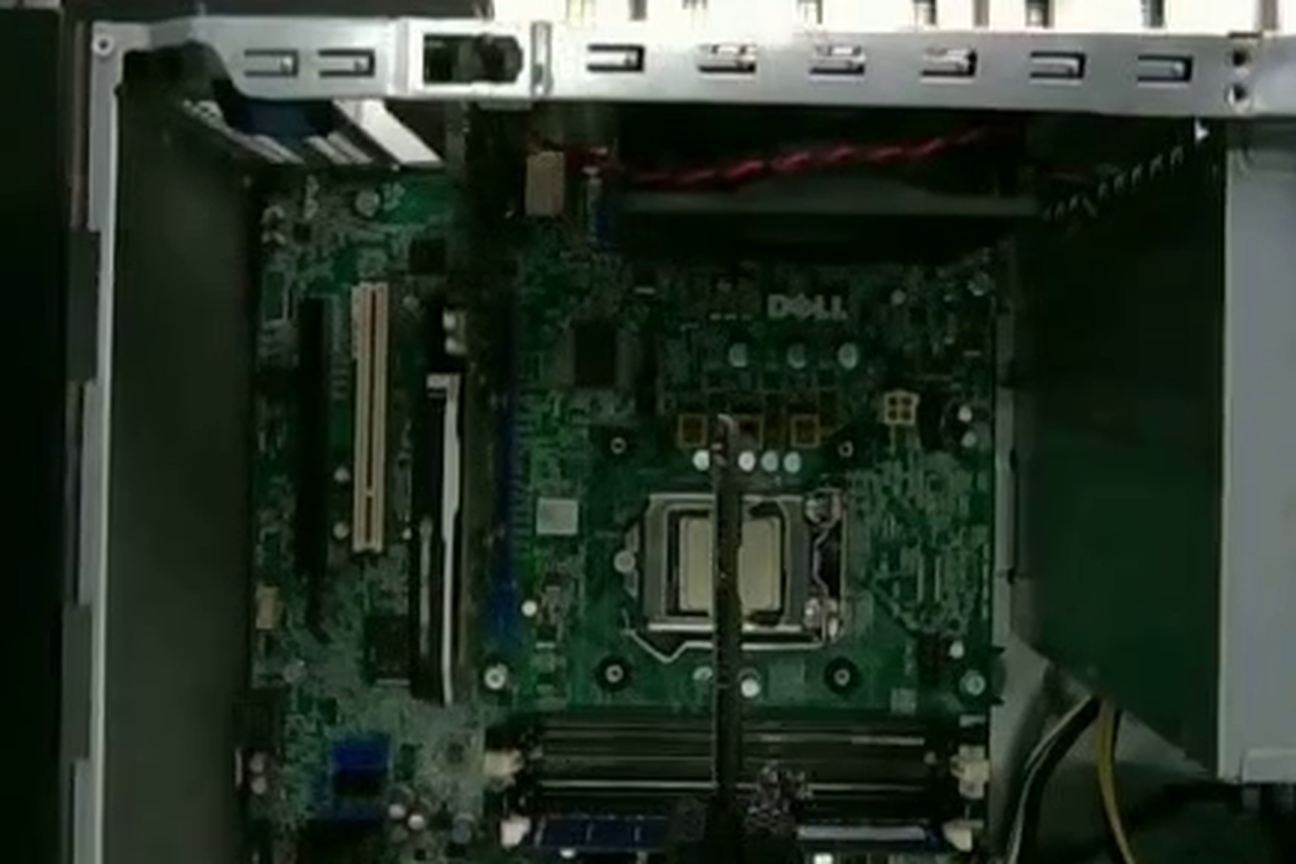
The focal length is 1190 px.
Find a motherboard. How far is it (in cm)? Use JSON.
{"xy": [499, 397], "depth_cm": 36.8}
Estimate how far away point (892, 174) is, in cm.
24.9
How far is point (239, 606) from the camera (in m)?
0.382
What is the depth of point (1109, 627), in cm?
31.2
